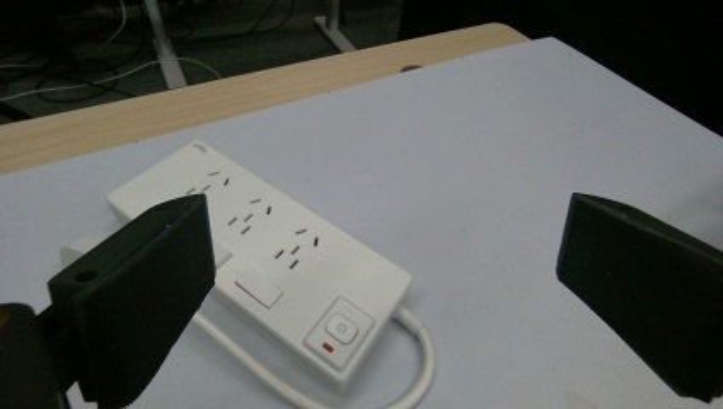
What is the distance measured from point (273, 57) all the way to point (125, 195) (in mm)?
1504

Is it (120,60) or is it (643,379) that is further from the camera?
(120,60)

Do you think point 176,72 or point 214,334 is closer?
point 214,334

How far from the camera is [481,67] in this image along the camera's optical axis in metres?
0.482

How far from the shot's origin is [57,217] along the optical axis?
0.914 feet

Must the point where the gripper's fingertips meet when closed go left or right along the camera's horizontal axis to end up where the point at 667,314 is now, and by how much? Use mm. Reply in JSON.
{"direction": "right", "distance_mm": 47}

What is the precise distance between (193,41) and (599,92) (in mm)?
1650

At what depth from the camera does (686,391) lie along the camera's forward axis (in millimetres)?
66

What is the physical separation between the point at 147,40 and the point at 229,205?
5.720 ft

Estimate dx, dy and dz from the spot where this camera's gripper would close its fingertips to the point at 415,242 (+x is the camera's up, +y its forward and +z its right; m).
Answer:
(-0.029, 0.186, 0.033)

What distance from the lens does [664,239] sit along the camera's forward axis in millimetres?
69

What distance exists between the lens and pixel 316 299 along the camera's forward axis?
234 mm

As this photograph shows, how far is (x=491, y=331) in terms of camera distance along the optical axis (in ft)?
0.848

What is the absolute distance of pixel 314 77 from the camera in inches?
18.32

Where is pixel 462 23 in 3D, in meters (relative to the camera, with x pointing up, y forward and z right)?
(0.627, 1.269, 0.349)

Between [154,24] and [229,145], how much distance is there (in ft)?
4.855

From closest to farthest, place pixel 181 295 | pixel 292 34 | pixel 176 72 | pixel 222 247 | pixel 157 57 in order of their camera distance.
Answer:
1. pixel 181 295
2. pixel 222 247
3. pixel 176 72
4. pixel 157 57
5. pixel 292 34

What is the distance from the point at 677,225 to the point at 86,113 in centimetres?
60.0

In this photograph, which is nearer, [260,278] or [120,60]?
[260,278]

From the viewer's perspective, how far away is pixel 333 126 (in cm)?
37.7

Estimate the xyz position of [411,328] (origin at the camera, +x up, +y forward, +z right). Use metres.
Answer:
(-0.082, 0.245, 0.033)

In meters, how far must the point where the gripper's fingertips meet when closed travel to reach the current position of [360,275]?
0.143

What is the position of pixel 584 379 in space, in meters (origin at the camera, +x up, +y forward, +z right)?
(-0.117, 0.245, 0.149)

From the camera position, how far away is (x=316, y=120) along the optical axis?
0.382 metres

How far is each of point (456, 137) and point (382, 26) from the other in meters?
1.708

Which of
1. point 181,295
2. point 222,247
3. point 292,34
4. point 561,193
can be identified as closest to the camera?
point 181,295

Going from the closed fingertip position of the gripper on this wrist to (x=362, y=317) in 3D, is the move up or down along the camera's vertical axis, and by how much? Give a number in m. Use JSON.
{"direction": "down", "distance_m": 0.068}
